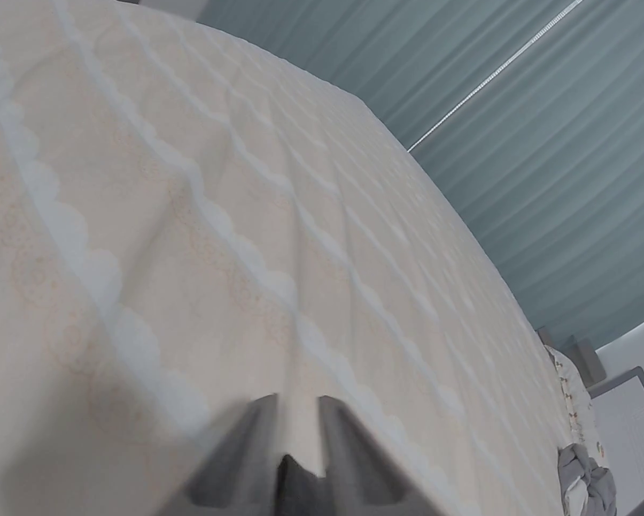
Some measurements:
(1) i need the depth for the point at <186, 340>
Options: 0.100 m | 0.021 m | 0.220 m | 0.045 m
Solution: 0.100 m
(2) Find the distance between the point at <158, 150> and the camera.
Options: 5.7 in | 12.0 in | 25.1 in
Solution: 5.7 in
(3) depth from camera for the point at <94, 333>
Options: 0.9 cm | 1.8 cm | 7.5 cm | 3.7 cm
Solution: 7.5 cm
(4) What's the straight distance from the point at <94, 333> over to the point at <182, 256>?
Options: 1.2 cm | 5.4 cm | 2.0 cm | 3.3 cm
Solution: 5.4 cm
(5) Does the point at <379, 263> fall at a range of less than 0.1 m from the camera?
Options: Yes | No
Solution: No
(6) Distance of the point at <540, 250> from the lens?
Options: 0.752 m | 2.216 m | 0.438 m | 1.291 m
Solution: 1.291 m
